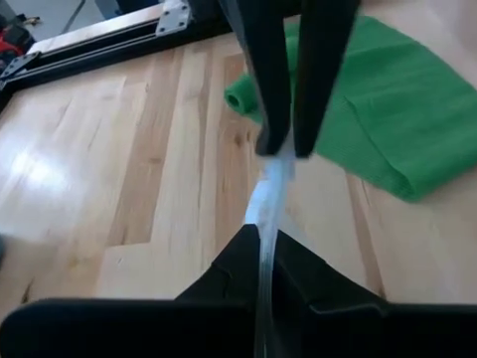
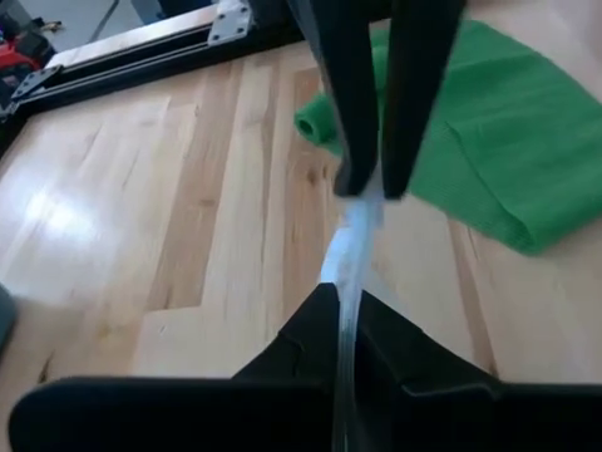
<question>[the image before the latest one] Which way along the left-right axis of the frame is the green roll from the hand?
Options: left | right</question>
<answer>right</answer>
